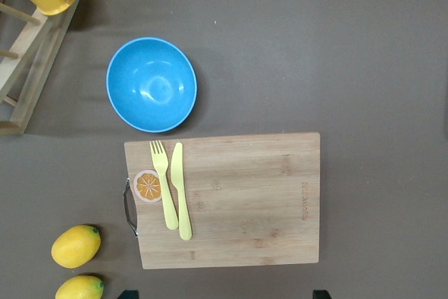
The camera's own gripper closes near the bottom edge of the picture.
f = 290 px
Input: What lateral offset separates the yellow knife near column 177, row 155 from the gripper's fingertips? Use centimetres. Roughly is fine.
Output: left: 10 cm
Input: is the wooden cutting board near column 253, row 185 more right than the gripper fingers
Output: yes
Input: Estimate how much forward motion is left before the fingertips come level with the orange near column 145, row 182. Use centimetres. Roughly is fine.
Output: 35 cm
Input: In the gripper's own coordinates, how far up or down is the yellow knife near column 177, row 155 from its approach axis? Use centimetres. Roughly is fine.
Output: up: 8 cm
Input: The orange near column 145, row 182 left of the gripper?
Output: yes
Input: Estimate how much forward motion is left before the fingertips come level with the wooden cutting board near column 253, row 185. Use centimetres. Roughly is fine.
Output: 35 cm
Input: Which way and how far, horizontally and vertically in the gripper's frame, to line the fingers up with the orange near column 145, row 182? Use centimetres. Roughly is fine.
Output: left: 16 cm / up: 4 cm
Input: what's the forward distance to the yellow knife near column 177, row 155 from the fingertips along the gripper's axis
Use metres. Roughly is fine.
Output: 0.34 m
